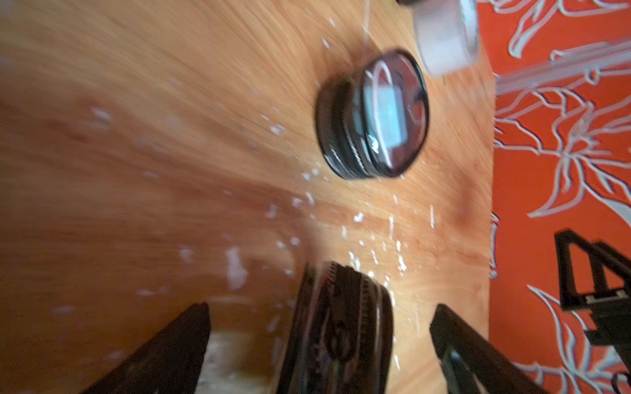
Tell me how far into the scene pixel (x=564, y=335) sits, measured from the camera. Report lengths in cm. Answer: 48.5
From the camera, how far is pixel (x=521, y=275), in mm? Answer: 551
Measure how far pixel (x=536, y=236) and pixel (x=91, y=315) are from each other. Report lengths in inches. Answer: 30.7
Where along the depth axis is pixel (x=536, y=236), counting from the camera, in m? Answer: 0.547
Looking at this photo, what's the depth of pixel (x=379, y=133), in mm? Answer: 139
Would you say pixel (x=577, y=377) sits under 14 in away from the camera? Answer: No.
